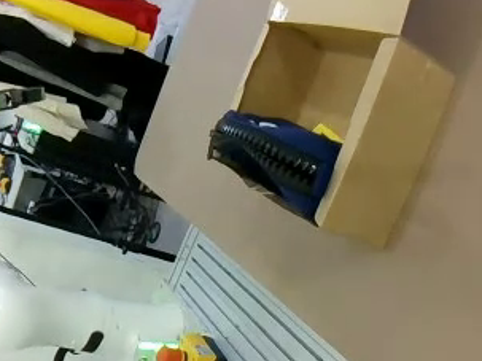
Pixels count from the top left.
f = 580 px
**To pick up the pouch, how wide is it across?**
2.8 in

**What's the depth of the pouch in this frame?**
20.4 in

